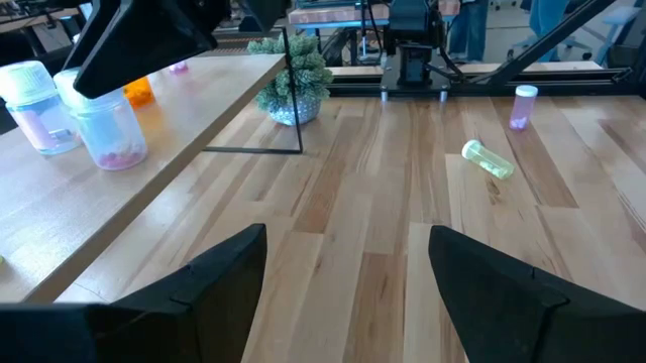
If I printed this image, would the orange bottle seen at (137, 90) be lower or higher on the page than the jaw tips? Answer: higher
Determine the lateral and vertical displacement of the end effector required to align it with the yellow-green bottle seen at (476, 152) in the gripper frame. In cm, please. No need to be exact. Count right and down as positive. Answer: +19, +5
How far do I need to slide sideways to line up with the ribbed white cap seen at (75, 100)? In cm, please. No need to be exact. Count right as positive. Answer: -17
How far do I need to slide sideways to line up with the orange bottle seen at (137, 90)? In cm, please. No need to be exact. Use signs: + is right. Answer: -19
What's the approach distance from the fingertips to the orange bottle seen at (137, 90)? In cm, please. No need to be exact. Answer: 23
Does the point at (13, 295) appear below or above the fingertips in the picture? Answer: below
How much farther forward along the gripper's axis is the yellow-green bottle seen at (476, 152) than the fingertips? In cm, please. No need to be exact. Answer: 32
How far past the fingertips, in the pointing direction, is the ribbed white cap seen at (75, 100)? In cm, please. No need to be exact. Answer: 11
